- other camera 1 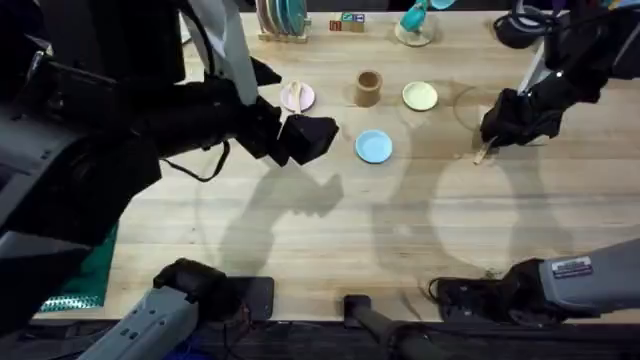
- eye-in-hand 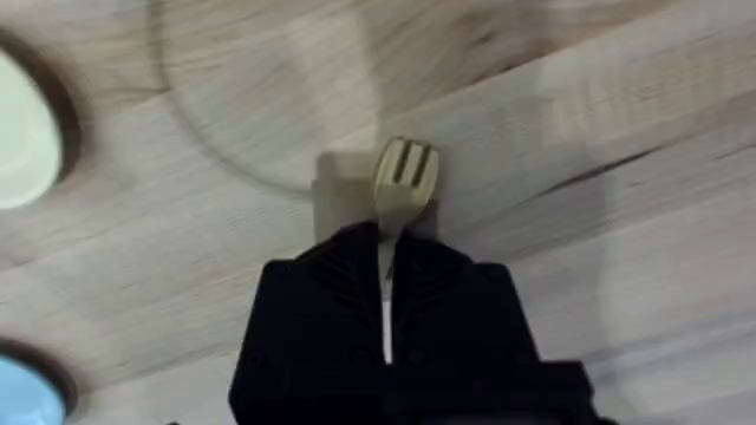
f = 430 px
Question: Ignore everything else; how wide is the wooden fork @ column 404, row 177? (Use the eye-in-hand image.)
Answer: 2.8 centimetres.

